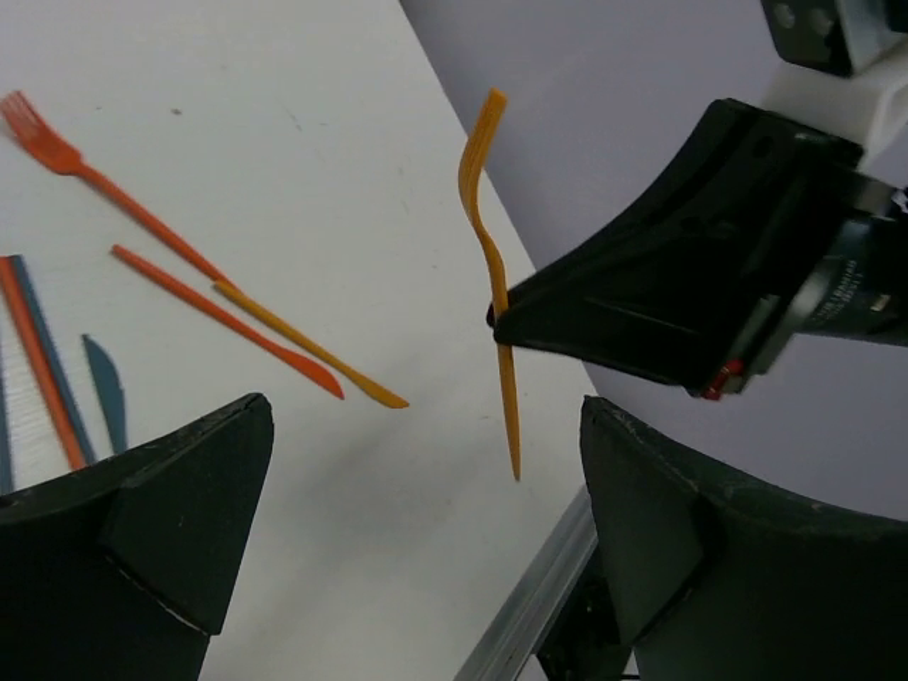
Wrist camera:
Which way should the end effector shift to line up with the fork at (36,135), left or right?
Left.
If the hand keeps moving straight where it points, how far until the fingertips are level with the fork at (36,135)?
22.4 cm.
